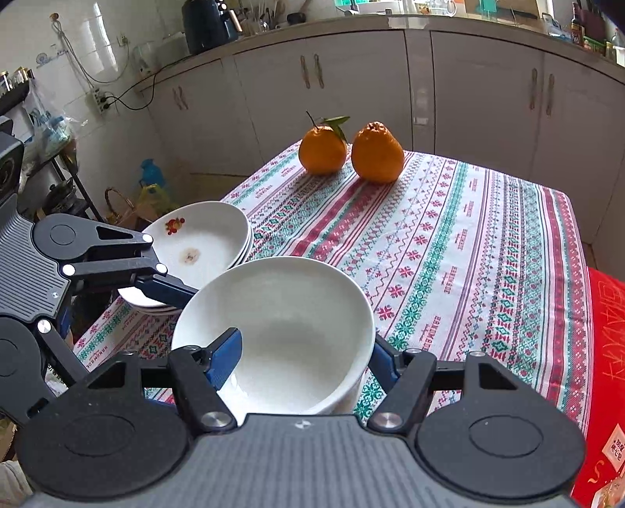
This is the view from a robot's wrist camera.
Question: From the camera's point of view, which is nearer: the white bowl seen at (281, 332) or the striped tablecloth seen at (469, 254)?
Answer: That's the white bowl.

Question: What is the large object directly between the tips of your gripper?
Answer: A white bowl

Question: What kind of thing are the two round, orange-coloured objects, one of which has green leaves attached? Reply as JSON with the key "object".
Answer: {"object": "citrus fruit"}

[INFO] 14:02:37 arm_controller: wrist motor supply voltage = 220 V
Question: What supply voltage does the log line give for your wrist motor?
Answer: 220 V

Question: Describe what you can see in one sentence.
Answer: A black gripper with blue pads reaches towards a large white bowl on a table with a patterned cloth, with a stack of white dishes, two orange fruits and kitchen cabinets beyond it.

